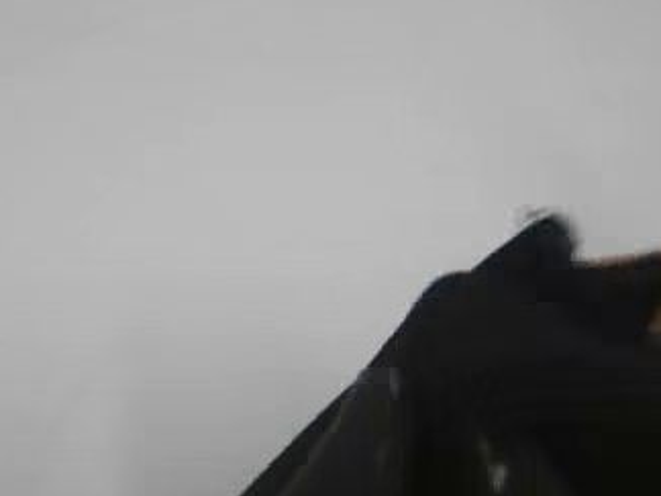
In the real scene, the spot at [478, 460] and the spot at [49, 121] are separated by 36.9 centimeters, point to point.
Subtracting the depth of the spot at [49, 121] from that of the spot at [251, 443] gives -9.2 centimeters.
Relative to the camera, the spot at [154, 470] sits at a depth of 32.2 centimeters.
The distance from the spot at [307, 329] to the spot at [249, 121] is 12.7 centimeters.
